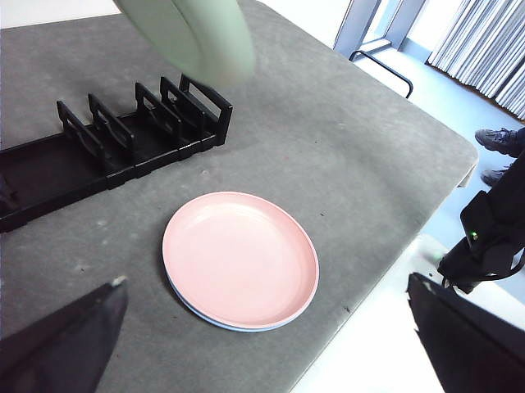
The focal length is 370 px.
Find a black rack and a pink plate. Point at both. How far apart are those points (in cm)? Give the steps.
Black rack: at (50, 172), depth ≈ 50.2 cm
Pink plate: at (241, 264), depth ≈ 48.9 cm
Difference in the image plane ≈ 28.4 cm
Depth difference = 50.2 - 48.9 = 1.3 cm
Straight-line distance = √(difference in the image plane² + depth difference²) = √(28.4² + 1.3²) = 28.4 cm
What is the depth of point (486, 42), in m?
2.982
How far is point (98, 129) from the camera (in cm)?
57.4
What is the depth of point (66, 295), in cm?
40.8
